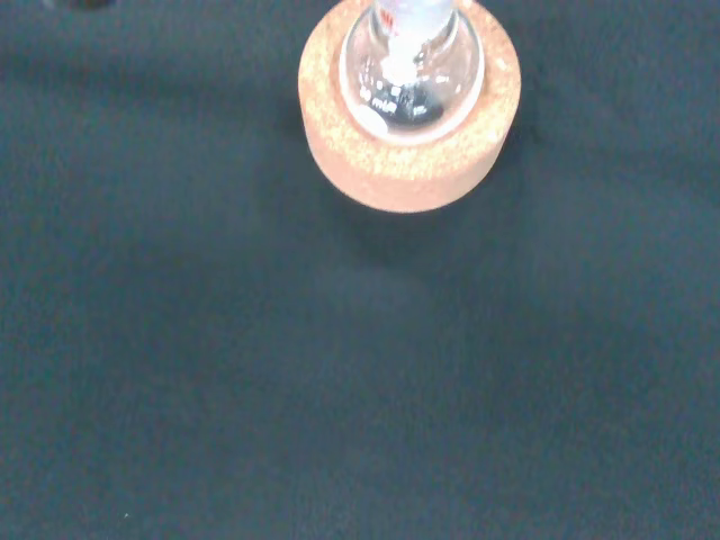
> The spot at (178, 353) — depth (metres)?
0.244
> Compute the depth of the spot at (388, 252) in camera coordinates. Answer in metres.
0.254
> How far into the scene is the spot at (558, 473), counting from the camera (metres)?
0.233
